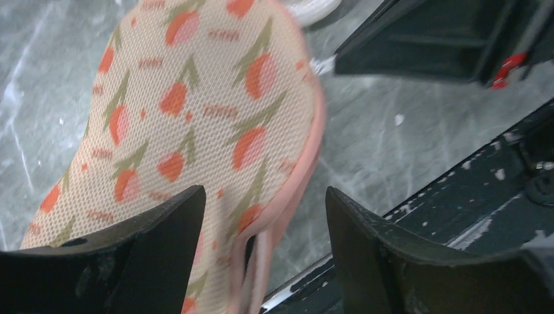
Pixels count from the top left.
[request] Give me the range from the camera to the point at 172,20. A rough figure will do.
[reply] 20 cm.
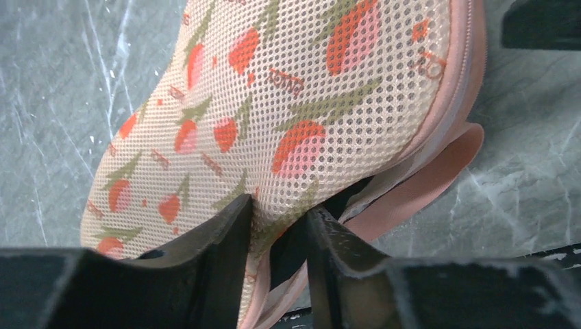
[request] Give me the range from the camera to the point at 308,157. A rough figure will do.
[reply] 12 cm.
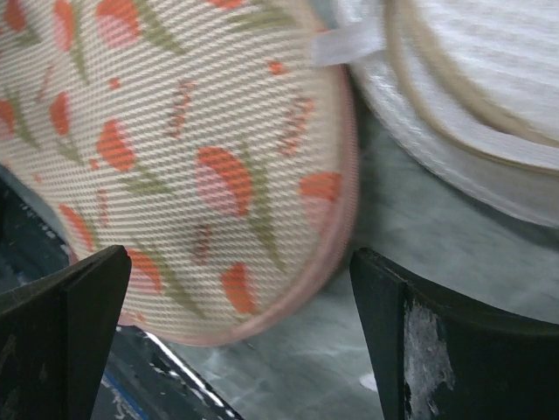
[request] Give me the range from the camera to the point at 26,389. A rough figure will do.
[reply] 8 cm.
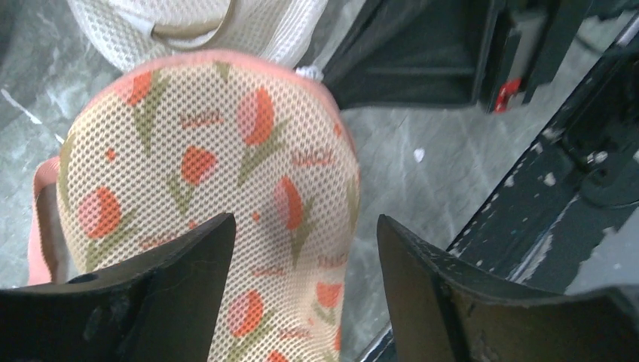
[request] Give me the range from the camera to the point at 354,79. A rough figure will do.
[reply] 15 cm.
